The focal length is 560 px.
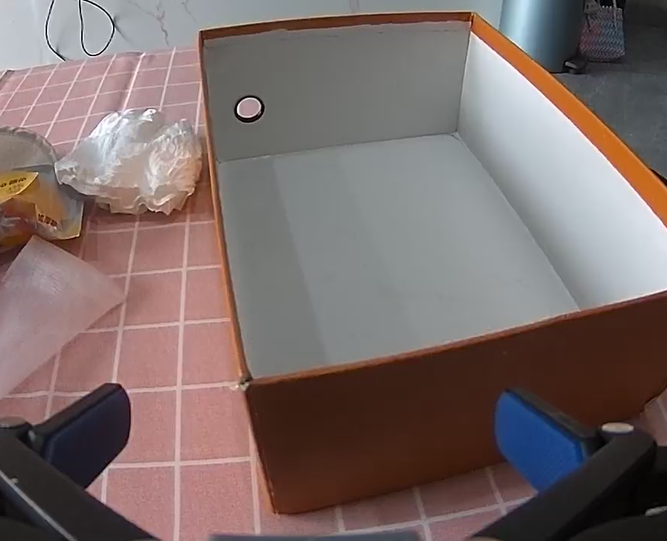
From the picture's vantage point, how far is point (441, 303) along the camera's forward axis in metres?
0.34

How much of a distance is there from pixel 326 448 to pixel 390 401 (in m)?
0.03

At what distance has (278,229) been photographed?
0.39 m

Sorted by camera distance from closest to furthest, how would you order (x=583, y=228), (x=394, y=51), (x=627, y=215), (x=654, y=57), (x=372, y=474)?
(x=372, y=474) < (x=627, y=215) < (x=583, y=228) < (x=394, y=51) < (x=654, y=57)

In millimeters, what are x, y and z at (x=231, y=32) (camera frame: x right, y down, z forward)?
(-71, -166, 369)

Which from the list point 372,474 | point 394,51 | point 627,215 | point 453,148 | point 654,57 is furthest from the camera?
point 654,57

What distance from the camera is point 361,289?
35.0 cm

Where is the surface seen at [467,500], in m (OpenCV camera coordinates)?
(0.065, 0.111, 0.255)

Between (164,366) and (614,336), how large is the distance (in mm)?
234

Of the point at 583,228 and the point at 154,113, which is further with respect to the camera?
the point at 154,113

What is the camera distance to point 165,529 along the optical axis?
0.24 metres

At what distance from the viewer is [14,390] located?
0.29 m

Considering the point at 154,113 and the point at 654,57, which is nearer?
the point at 154,113

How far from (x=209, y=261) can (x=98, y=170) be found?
0.12 meters

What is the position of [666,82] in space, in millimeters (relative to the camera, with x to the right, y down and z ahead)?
(1059, -588, 1509)

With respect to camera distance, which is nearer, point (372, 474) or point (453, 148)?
point (372, 474)

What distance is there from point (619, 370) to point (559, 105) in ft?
0.55

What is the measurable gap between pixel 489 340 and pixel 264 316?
174mm

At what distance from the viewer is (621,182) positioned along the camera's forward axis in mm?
273

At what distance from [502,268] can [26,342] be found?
1.005ft

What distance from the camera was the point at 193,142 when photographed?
0.43 meters

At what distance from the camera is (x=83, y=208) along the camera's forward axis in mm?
409

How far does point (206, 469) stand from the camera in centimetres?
26.6
